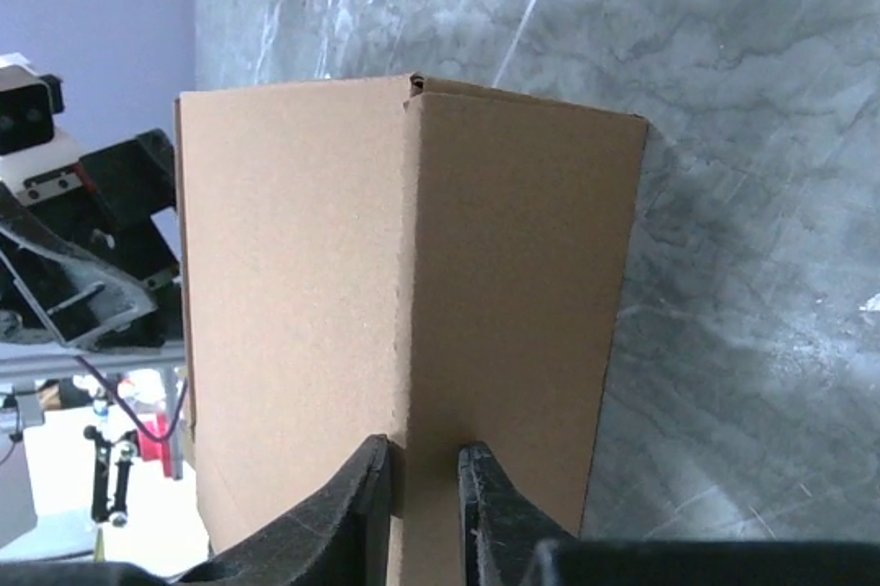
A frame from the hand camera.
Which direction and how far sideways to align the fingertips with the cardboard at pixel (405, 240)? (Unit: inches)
0.3 inches left
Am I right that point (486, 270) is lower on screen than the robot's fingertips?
no
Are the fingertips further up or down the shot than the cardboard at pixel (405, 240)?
down
